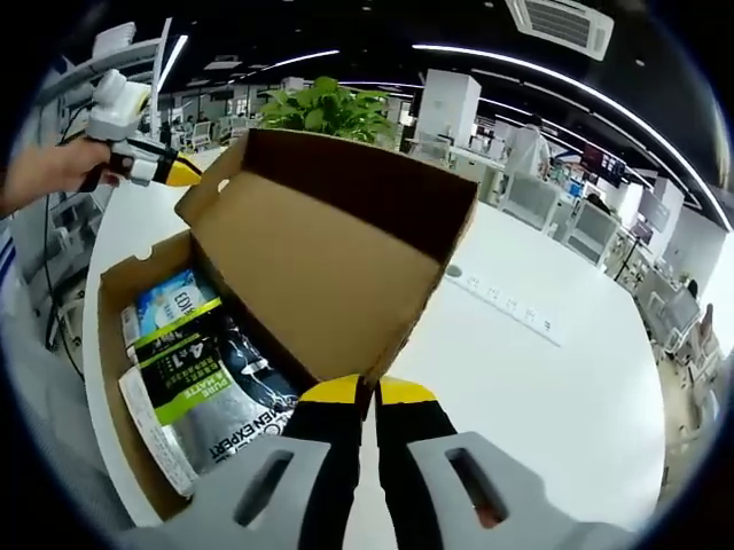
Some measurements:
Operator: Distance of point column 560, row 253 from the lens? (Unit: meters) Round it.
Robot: 0.62 meters.
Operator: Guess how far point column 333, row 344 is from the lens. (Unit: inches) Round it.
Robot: 6 inches.
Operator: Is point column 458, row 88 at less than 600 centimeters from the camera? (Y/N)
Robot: Y.
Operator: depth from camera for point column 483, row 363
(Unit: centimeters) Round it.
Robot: 27 centimeters.
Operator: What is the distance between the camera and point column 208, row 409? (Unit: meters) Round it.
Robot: 0.12 meters.
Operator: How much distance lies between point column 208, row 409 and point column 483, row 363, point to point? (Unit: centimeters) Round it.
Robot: 30 centimeters.
